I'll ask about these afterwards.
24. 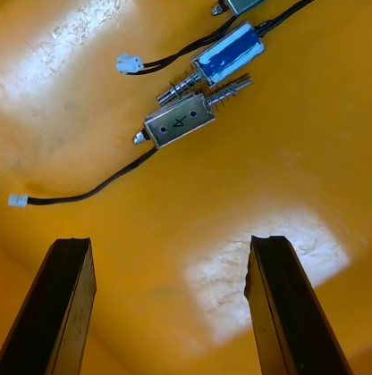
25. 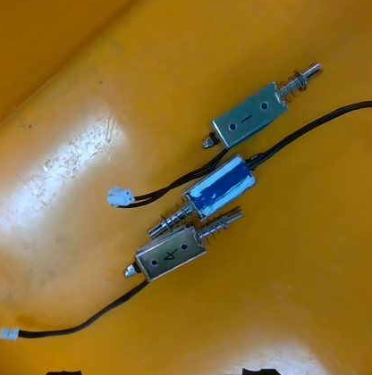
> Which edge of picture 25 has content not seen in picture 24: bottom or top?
top
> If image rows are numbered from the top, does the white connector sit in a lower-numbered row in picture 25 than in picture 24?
no
